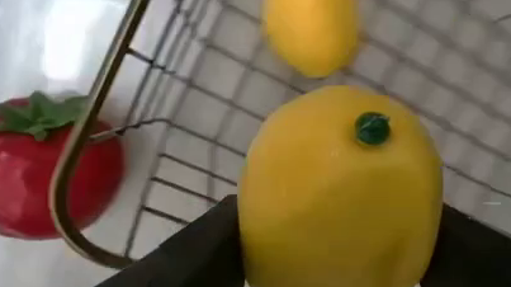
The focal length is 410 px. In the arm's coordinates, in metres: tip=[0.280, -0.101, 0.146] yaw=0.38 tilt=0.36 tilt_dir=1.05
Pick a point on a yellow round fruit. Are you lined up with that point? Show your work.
Yellow round fruit: at (339, 203)
Going straight down, the gripper lands at: (329, 216)
Gap right in the picture: about -0.010 m (measured in the arm's xy plane; from this camera angle, the point appears right of the landing spot)
Gap up in the picture: about 0.013 m
Picture right, in the arm's axes = (cos(yaw), sin(yaw)) = (cos(0.38), sin(0.38)) = (0.929, 0.371)
Picture up, in the arm's axes = (-sin(yaw), cos(yaw)) = (-0.371, 0.929)
Move = gap right * picture right + gap up * picture up = -0.010 * (0.929, 0.371) + 0.013 * (-0.371, 0.929) = (-0.014, 0.008) m
Goal = tip + move = (0.280, -0.101) + (-0.014, 0.008) = (0.266, -0.093) m
Distance to move = sqrt((-0.014)^2 + 0.008^2) = 0.016 m
Lined up (within 0.02 m)? 0.016 < 0.02, so yes
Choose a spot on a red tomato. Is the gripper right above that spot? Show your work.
Red tomato: at (34, 164)
Going straight down, the gripper lands at: (329, 216)
Gap right in the picture: about -0.095 m
Gap up in the picture: about 0.004 m
Picture right, in the arm's axes = (cos(yaw), sin(yaw)) = (cos(0.38), sin(0.38)) = (0.929, 0.371)
Picture up, in the arm's axes = (-sin(yaw), cos(yaw)) = (-0.371, 0.929)
Move = gap right * picture right + gap up * picture up = -0.095 * (0.929, 0.371) + 0.004 * (-0.371, 0.929) = (-0.090, -0.032) m
Goal = tip + move = (0.280, -0.101) + (-0.090, -0.032) = (0.190, -0.133) m
Distance to move = sqrt((-0.090)^2 + (-0.032)^2) = 0.096 m
Lined up (within 0.02 m)? 0.096 >= 0.02, so no
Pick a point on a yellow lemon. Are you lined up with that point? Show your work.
Yellow lemon: at (311, 9)
Going straight down, the gripper lands at: (329, 216)
Gap right in the picture: about 0.026 m (measured in the arm's xy plane; from this camera angle, the point appears left of the landing spot)
Gap up in the picture: about 0.071 m
Picture right, in the arm's axes = (cos(yaw), sin(yaw)) = (cos(0.38), sin(0.38)) = (0.929, 0.371)
Picture up, in the arm's axes = (-sin(yaw), cos(yaw)) = (-0.371, 0.929)
Move = gap right * picture right + gap up * picture up = 0.026 * (0.929, 0.371) + 0.071 * (-0.371, 0.929) = (-0.002, 0.076) m
Goal = tip + move = (0.280, -0.101) + (-0.002, 0.076) = (0.278, -0.025) m
Distance to move = sqrt((-0.002)^2 + 0.076^2) = 0.076 m
Lined up (within 0.02 m)? 0.076 >= 0.02, so no
